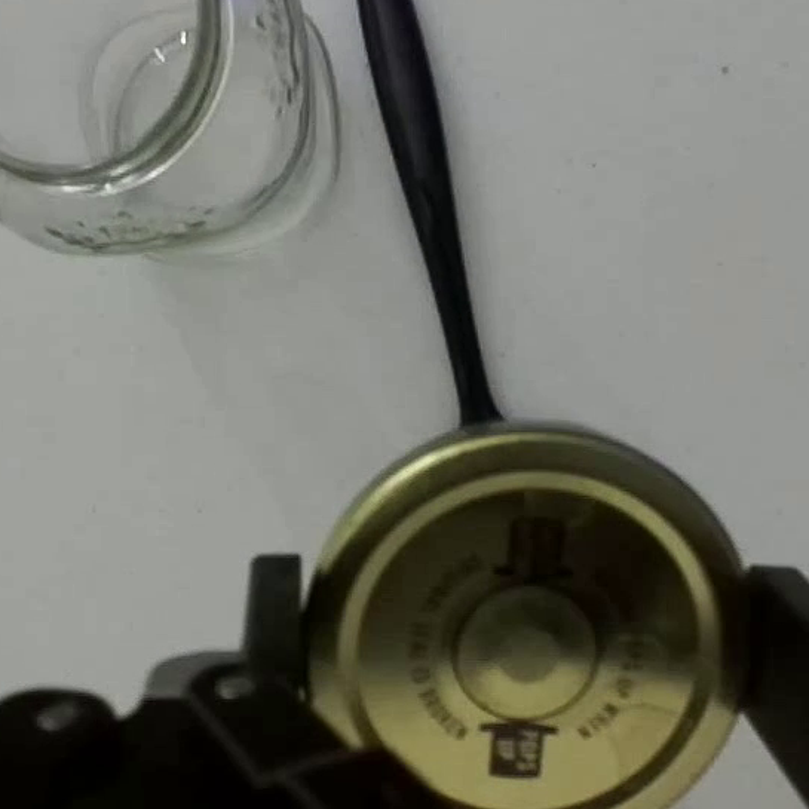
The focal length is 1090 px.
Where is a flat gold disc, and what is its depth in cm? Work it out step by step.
Pixel: (523, 552)
Edges: (354, 498), (717, 753)
Size in the image = √((717 − 354)² + (753 − 498)²) = 444 px
Physical size ≈ 6.4 cm
Distance from the camera = focal length × physical size / size in the image = 1090 × 6.4 / 444 = 15.7 cm
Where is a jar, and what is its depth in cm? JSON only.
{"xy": [247, 149], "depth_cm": 23.4}
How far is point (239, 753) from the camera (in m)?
0.109
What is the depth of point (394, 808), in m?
0.093
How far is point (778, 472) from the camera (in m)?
0.374
